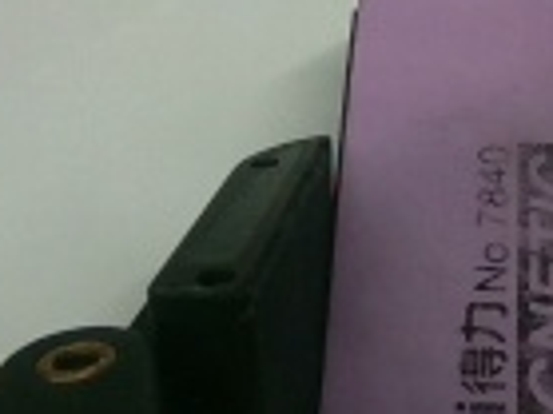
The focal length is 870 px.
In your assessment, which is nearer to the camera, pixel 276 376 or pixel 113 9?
pixel 276 376

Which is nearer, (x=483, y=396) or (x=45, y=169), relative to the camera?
(x=483, y=396)

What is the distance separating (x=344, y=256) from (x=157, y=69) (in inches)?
3.12

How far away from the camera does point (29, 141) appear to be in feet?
0.517

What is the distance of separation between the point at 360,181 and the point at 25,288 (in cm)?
7.3

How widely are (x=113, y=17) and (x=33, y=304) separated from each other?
0.175 feet

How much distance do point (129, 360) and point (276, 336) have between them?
12 mm

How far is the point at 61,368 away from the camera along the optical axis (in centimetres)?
7.4

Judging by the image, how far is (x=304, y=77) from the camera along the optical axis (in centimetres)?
14.9

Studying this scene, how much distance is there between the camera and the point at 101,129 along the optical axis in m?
0.155

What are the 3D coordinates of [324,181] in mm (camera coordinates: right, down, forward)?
(5, -3, 93)

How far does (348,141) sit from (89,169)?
69 millimetres

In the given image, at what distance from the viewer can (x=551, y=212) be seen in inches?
3.37

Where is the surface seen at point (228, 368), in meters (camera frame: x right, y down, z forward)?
(-0.003, 0.013, 0.073)

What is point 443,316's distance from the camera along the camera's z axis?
8.4 cm

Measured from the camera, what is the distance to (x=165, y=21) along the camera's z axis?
161 mm

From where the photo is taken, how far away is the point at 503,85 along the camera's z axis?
0.093 metres

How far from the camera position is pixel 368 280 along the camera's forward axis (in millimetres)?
87

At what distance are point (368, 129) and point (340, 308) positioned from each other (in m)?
0.020

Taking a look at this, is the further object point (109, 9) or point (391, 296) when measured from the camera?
point (109, 9)

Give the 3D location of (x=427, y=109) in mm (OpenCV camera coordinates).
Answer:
(17, -11, 93)
